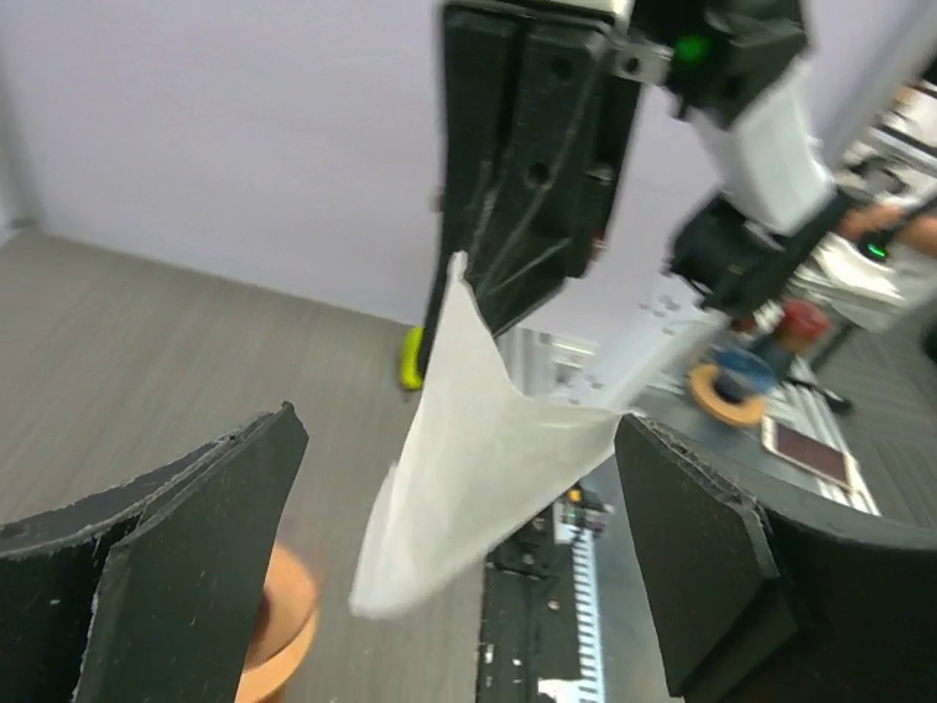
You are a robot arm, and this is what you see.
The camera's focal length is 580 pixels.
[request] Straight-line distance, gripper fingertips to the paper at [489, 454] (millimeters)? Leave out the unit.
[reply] 35
